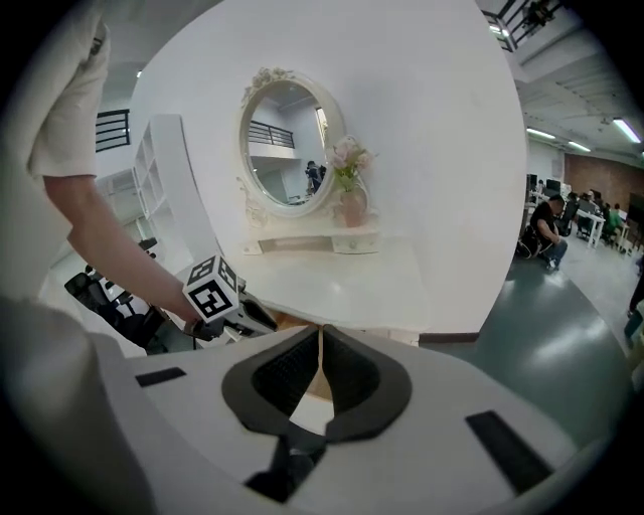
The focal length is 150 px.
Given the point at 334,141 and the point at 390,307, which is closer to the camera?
the point at 390,307

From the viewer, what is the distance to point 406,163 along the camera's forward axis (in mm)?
459

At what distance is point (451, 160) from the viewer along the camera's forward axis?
15.57 inches

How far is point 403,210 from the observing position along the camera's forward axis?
1.786 ft

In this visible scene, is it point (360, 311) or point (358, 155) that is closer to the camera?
point (360, 311)

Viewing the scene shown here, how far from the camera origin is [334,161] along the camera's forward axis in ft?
1.306

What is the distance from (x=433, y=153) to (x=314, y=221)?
547mm

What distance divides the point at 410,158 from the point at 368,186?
185mm

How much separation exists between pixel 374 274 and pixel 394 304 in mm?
127

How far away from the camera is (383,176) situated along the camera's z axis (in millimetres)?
511

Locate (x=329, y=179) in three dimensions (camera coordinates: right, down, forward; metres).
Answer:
(0.026, -0.294, 0.562)

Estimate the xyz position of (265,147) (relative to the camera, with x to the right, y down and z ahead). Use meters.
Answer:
(-0.279, -0.518, 0.622)

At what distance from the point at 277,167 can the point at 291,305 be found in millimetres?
627

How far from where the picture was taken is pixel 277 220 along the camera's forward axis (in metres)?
0.752

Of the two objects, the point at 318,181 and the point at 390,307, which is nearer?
the point at 390,307

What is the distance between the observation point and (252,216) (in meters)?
0.786

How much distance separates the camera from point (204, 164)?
2.552 feet
